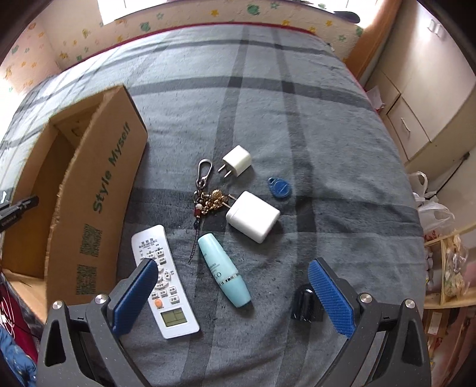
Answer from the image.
As seen in the frame, should the white remote be carried up or down to reach the keychain?
Answer:
Up.
To get to the box at pixel <98, 193> in this view, which way must the large white charger slide, left or right?
Answer:
Left.
From the large white charger at pixel <252, 216> to the pale blue tube at pixel <223, 269>: what is the 3D move in camera-relative left/right, up/down and forward/back?
Answer:
3.2 centimetres to the left / 5.4 centimetres down / 2.2 centimetres back.
Which way should someone move the white remote so it appears centred left-to-right in the photo, with the camera unchanged?
Answer:
Right.
Is the pale blue tube too wide for gripper fingers that max out at 1 centimetre? (yes/no)
Answer:
Yes.
Pick the keychain as your reference: is the blue tag to the left or to the right in the frame?
Answer:
Right.
